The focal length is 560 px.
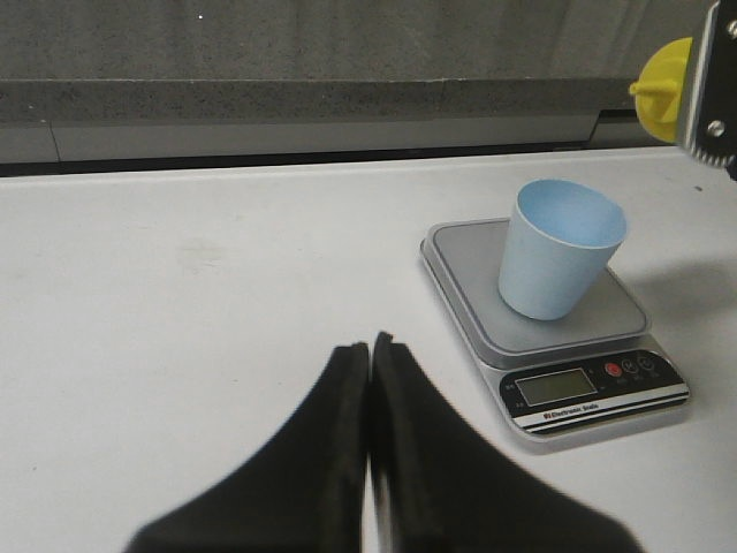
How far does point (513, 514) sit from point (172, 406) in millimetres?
348

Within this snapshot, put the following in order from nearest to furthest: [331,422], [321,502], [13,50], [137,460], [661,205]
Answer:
1. [321,502]
2. [331,422]
3. [137,460]
4. [13,50]
5. [661,205]

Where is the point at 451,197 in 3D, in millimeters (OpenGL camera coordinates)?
(87, 56, -590)

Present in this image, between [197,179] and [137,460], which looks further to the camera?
[197,179]

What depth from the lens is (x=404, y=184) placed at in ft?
1.966

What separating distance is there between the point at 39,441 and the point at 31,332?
0.092m

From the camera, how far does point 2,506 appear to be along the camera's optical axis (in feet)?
1.024

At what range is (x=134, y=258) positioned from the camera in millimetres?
471

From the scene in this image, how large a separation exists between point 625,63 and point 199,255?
53.0cm

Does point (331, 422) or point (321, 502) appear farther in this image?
point (331, 422)

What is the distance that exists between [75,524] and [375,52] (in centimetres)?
50.1

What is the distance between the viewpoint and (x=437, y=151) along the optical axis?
653mm

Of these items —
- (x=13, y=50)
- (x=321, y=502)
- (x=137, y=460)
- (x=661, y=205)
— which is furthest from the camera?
(x=661, y=205)

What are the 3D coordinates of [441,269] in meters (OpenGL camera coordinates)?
(0.058, -0.015, -0.454)

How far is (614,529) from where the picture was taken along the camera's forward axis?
6.0 cm

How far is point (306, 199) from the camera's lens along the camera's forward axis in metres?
0.560

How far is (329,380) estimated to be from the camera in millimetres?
103

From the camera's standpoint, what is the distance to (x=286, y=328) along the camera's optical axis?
17.00 inches

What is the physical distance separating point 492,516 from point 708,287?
0.550 m

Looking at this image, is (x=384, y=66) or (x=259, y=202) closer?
(x=259, y=202)

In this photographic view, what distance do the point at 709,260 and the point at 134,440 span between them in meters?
0.530

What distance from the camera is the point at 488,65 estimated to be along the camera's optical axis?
24.38 inches

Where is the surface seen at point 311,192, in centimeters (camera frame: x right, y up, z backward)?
(-5.8, 5.8, -56.9)
